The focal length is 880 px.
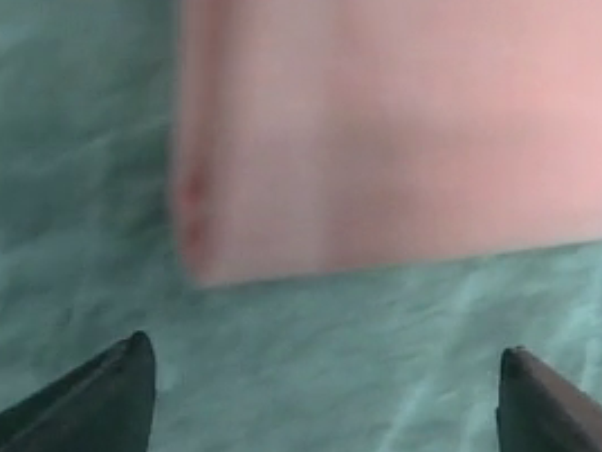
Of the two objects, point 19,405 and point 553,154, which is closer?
point 19,405

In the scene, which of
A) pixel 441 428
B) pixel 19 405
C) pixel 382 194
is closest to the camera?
pixel 19 405

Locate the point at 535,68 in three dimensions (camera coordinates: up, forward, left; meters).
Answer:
(0.035, 0.195, -0.053)

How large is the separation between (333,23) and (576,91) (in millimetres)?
66

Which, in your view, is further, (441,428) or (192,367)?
(441,428)

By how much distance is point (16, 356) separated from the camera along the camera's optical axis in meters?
0.176

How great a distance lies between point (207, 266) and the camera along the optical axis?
0.175 meters

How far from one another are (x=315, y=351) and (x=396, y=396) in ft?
0.102

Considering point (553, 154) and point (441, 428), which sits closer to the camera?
point (553, 154)

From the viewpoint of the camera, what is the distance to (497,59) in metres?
0.190

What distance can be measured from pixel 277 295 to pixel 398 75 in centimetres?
5.6

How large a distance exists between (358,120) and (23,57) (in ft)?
0.212

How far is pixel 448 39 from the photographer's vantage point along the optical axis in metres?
0.183

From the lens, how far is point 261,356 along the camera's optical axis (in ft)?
0.664

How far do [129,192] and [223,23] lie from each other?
3.8cm

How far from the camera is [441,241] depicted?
0.647 feet

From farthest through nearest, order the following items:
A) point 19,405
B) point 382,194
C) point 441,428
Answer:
point 441,428 > point 382,194 > point 19,405

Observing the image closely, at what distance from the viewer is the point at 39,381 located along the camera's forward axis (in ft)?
0.590

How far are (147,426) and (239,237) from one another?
45 mm

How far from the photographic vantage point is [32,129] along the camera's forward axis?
16.2 cm

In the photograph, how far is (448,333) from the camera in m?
0.228

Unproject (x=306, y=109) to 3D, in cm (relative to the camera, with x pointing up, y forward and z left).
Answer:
(2.3, 17.4, -0.1)

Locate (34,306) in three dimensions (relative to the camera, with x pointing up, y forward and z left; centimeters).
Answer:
(-1.6, 17.4, 5.1)
